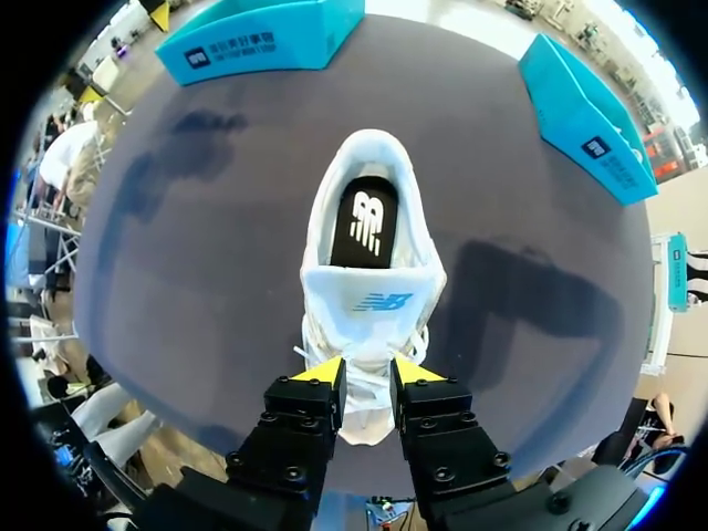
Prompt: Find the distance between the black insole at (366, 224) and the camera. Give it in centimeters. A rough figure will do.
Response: 21 centimeters.

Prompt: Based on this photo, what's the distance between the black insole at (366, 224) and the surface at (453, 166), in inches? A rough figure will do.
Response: 6 inches.

